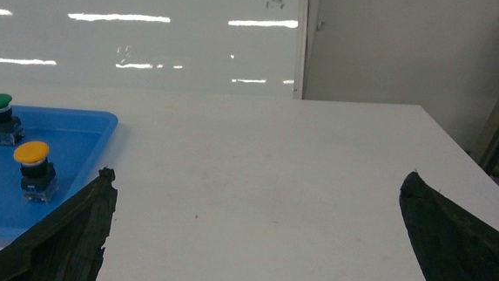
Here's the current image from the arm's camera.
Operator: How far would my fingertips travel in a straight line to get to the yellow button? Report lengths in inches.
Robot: 15 inches
